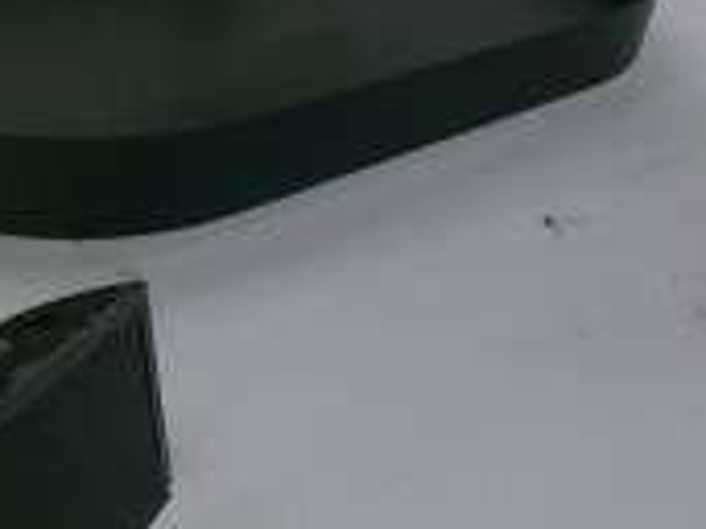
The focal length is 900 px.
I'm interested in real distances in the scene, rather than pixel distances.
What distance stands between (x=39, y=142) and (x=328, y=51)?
0.126 meters

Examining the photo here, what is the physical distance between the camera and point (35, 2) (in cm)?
31.8

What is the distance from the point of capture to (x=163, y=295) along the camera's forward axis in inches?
8.90

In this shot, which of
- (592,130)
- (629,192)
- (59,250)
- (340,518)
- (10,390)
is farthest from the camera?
(592,130)

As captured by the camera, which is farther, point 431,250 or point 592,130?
point 592,130

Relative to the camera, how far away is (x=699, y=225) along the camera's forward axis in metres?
0.269

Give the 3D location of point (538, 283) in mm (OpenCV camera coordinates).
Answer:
(51, 5, 241)

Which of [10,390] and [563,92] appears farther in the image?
[563,92]

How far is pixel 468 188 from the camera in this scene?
27.1 cm

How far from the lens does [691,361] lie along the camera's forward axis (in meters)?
0.224

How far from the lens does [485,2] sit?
362 mm

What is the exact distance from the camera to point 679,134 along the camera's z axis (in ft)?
1.012

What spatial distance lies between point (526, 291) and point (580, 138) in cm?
8.3

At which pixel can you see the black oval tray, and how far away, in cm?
(196, 43), 31.2 cm

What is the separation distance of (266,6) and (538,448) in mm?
206

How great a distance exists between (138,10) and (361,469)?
0.198 metres

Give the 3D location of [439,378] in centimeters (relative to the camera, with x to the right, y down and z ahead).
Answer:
(2.1, 2.7, 21.3)

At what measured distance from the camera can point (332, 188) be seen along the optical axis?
26.4 centimetres
